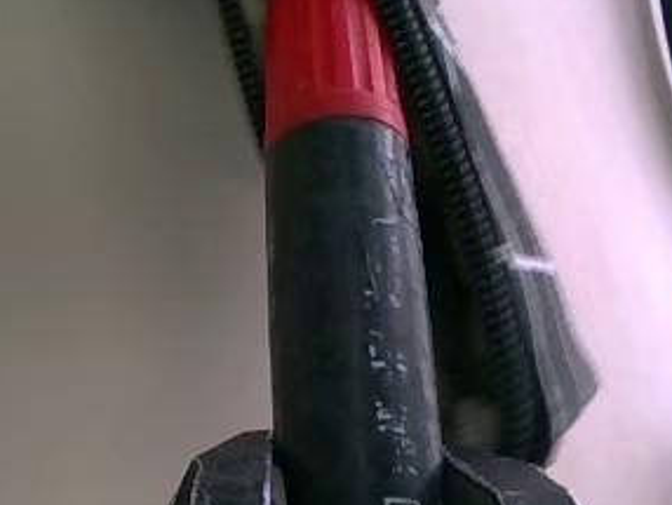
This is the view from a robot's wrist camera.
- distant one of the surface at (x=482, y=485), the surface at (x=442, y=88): The surface at (x=442, y=88)
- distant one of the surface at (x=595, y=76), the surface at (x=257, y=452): The surface at (x=595, y=76)
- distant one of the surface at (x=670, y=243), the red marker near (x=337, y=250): The surface at (x=670, y=243)
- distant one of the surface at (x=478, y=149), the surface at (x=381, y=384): The surface at (x=478, y=149)
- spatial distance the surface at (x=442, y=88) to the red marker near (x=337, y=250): 0.029 m
